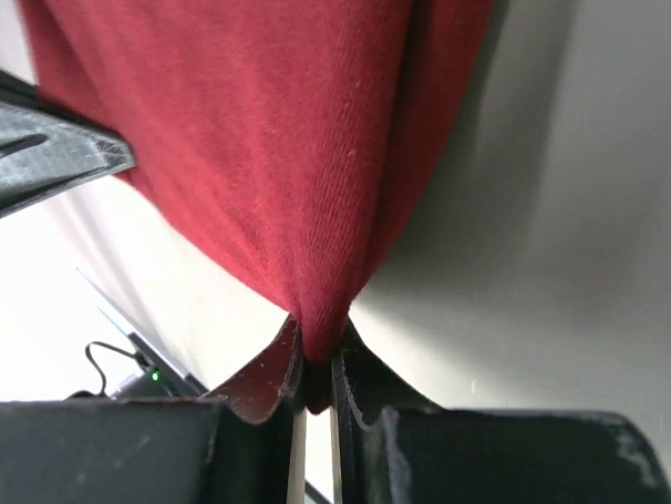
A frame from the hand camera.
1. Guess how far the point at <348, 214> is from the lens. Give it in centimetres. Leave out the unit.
10.4
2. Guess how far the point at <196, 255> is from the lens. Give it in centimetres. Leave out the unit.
25.5
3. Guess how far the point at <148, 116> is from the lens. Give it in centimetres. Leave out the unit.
17.7
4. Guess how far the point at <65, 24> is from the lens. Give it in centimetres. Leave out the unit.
18.3
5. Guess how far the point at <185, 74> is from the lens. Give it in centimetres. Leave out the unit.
14.5
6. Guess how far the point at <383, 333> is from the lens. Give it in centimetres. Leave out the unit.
15.7
